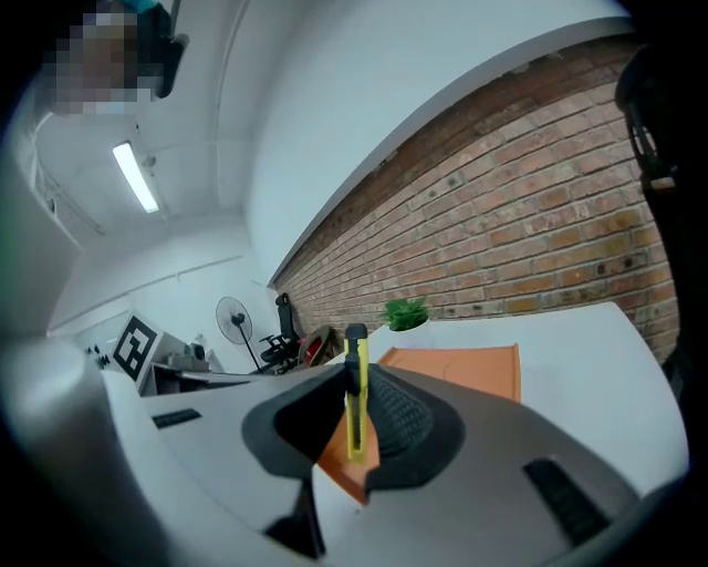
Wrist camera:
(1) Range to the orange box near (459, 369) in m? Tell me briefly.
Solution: Seen from the camera, the orange box near (459, 369) lies at a depth of 0.215 m.
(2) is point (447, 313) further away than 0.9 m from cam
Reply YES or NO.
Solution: NO
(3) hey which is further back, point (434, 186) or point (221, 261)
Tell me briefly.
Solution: Between point (434, 186) and point (221, 261), the greater distance from the camera belongs to point (221, 261).
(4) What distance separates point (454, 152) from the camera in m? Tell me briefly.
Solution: In this image, the depth of point (454, 152) is roughly 0.448 m.
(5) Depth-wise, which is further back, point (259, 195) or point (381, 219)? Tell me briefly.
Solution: Between point (259, 195) and point (381, 219), the more distant from the lens is point (259, 195).
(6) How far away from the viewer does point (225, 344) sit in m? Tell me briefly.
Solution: The distance from the camera to point (225, 344) is 2.329 m.
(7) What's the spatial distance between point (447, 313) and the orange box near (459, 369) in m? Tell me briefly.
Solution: As the crow flies, point (447, 313) to the orange box near (459, 369) is 0.508 m.
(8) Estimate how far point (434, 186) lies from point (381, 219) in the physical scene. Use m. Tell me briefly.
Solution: A string stretched from point (381, 219) to point (434, 186) would measure 0.297 m.
